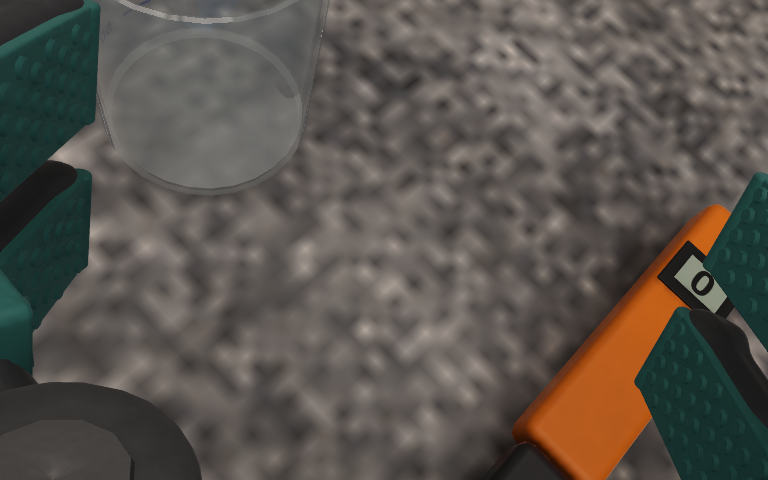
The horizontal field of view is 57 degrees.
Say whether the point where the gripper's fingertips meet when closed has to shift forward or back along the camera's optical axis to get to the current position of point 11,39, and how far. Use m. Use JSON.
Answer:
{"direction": "back", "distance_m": 0.040}

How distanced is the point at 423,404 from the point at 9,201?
0.458 feet

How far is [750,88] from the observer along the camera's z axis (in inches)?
11.79

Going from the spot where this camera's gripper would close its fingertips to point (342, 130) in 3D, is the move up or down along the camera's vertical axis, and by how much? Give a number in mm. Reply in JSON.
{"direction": "up", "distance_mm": 35}

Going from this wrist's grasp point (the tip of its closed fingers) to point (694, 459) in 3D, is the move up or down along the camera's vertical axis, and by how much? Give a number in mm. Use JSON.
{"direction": "down", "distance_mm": 42}

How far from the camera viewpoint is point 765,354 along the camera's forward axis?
248 mm

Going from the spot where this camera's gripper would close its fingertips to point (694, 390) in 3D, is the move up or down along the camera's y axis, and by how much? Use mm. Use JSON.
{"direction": "down", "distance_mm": 31}

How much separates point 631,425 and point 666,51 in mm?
169

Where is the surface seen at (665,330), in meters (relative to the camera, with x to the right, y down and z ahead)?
(0.056, 0.018, 0.139)

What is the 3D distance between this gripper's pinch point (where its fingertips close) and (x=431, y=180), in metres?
0.122

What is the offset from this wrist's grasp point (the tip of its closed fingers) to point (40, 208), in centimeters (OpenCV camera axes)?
(-5.8, -0.1, -1.8)

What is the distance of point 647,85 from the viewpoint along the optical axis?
288 millimetres

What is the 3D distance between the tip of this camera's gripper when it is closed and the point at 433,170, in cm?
12.4

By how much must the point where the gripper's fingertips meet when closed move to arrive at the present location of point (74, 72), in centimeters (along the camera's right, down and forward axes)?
(-5.1, -2.1, -2.2)

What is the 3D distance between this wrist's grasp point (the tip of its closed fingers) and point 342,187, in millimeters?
114

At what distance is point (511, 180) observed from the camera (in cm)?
25.6

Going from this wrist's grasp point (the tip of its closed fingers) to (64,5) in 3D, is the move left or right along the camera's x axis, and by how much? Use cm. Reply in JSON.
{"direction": "left", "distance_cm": 5.1}

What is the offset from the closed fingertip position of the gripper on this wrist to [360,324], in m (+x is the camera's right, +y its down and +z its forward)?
(-0.012, 0.031, 0.093)

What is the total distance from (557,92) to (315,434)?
0.530 ft

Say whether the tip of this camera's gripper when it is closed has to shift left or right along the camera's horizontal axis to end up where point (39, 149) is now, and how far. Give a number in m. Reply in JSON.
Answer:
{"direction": "left", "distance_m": 0.053}
